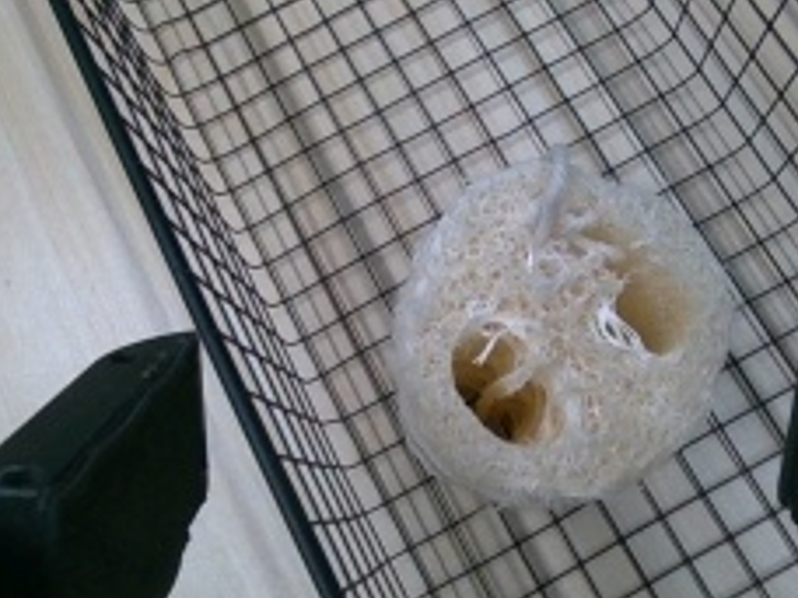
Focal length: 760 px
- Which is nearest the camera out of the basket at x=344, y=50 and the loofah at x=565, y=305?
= loofah
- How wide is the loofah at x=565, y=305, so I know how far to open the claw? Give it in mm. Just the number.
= 59
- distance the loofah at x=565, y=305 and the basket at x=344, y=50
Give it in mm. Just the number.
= 145
